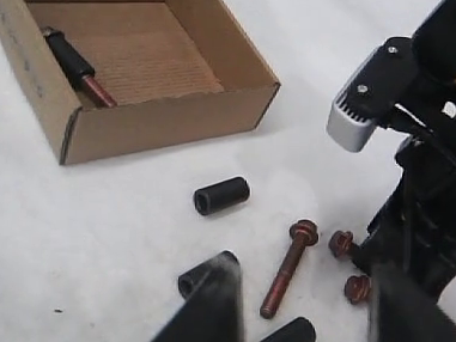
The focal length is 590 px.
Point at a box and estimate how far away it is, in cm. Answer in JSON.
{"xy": [140, 11], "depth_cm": 47.5}
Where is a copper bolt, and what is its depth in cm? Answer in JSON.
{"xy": [303, 232], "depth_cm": 38.2}
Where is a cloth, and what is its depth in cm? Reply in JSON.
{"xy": [50, 264], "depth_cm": 30.8}
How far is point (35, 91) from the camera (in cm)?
35.9
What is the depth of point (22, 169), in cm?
33.8
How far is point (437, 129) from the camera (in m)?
0.281
